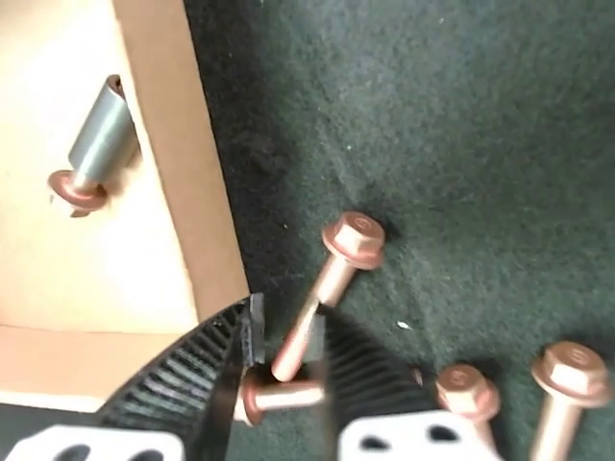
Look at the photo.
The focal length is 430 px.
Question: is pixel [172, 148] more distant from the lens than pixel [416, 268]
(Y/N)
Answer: N

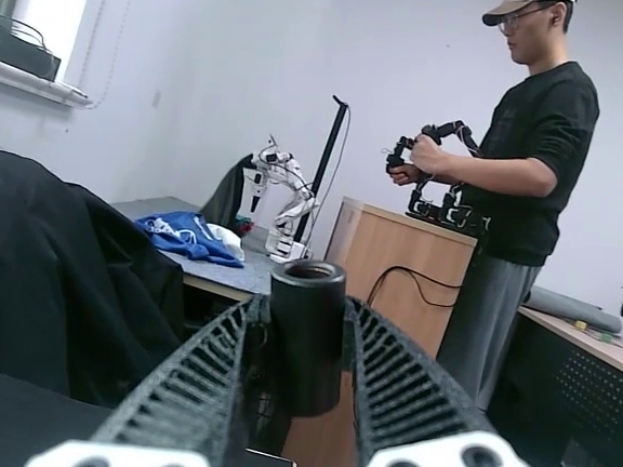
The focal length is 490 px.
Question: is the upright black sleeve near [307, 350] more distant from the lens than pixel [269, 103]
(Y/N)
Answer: N

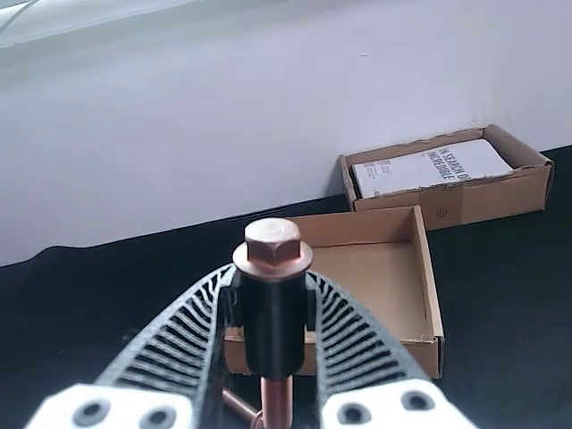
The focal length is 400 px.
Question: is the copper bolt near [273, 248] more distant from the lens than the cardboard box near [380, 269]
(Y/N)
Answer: N

